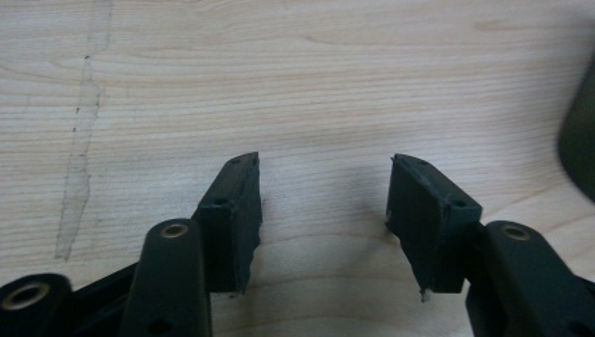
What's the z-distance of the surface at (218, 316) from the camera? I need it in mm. 94 mm
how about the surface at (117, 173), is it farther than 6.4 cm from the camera yes
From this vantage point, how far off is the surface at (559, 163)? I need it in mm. 124 mm
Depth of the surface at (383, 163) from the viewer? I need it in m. 0.12 m
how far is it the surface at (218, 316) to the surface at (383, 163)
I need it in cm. 8 cm
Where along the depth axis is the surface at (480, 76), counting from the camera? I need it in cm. 14 cm
